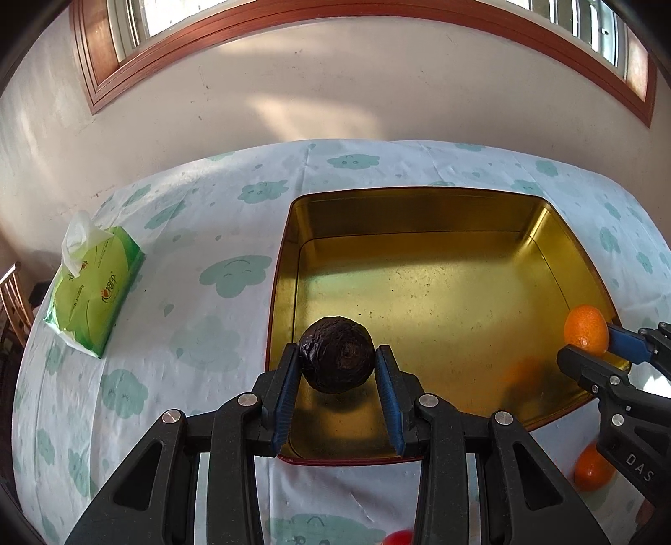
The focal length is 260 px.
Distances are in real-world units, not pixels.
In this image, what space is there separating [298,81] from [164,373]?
49.5 centimetres

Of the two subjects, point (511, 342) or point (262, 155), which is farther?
point (262, 155)

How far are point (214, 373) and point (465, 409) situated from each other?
16.9cm

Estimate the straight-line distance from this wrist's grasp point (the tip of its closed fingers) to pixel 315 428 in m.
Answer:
0.053

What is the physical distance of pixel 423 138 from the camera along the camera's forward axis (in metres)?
0.442

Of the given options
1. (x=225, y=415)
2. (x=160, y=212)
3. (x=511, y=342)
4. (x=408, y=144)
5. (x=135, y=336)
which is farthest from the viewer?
(x=408, y=144)

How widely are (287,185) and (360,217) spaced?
134mm

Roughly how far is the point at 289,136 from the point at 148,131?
0.364 m

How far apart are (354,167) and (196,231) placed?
0.205m

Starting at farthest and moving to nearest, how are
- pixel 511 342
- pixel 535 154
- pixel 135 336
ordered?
1. pixel 535 154
2. pixel 135 336
3. pixel 511 342

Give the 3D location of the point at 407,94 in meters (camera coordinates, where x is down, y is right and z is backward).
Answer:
(-0.352, 0.132, -0.374)

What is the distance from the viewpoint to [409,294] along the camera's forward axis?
0.186 meters

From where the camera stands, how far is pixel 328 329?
0.369ft

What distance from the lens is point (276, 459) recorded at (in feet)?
0.410

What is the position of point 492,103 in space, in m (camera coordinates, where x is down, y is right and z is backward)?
(-0.358, 0.309, -0.347)

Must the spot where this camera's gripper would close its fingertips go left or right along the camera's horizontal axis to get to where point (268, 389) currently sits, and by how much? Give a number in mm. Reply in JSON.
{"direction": "left", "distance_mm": 23}

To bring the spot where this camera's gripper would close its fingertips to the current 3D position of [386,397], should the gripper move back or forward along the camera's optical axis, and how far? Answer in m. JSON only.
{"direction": "back", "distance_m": 0.043}

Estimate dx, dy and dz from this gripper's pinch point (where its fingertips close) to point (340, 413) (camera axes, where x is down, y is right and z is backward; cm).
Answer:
(4.3, 0.3, -1.0)

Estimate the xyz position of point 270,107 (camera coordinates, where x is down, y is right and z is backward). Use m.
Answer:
(-0.346, -0.130, -0.410)

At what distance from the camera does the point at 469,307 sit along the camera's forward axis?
174 millimetres

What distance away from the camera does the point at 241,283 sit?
20.6 cm

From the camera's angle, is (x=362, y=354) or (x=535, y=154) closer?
(x=362, y=354)

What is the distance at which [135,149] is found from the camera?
1.451 ft

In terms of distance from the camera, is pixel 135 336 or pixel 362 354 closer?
pixel 362 354

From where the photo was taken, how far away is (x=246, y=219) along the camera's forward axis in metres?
0.259

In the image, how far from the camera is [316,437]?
0.434 feet

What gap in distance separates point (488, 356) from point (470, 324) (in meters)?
0.027
